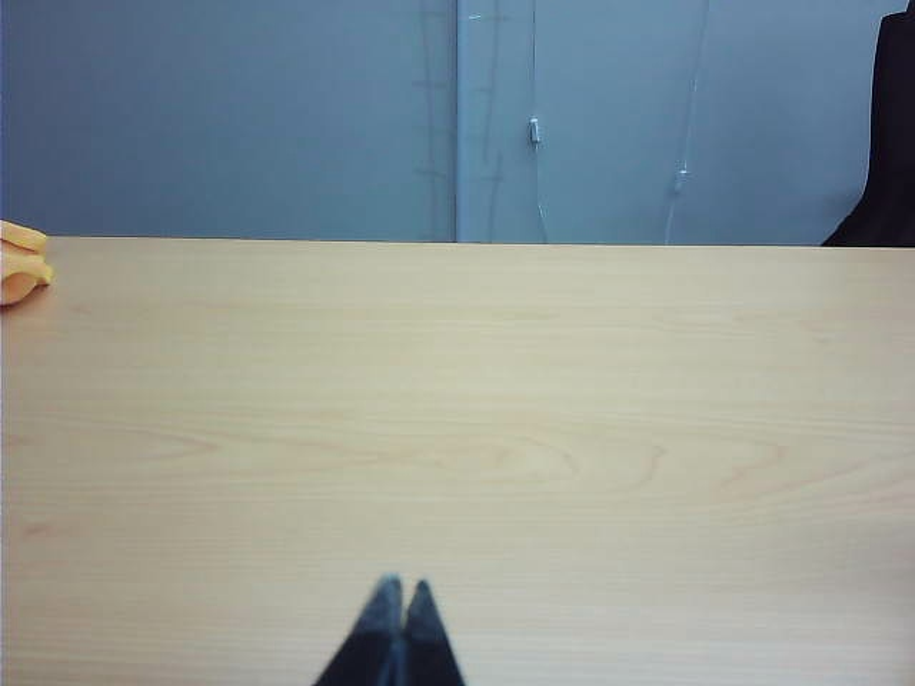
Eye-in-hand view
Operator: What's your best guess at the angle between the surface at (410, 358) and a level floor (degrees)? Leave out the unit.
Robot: 0
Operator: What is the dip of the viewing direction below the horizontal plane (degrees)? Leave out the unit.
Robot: 28
